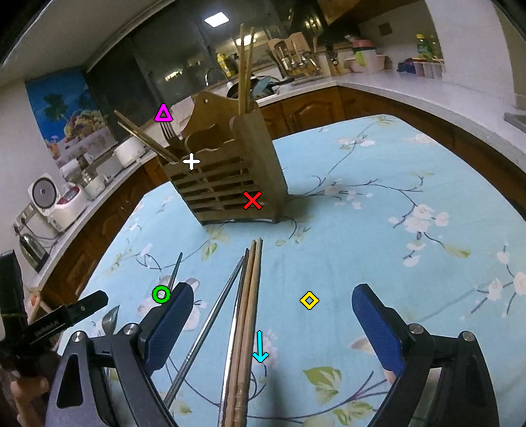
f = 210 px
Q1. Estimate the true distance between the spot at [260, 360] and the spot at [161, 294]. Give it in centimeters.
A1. 16.0

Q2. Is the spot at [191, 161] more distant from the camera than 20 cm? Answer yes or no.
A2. yes

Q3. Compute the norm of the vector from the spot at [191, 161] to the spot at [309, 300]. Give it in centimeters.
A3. 19.8

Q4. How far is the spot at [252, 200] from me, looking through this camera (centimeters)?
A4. 24.9

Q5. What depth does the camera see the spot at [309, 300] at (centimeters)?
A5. 16.0

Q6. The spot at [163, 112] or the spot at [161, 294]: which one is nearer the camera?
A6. spot at [161, 294]

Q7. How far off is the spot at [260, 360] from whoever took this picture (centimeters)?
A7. 13.2

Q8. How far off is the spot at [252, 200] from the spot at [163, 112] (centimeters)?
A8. 202.5

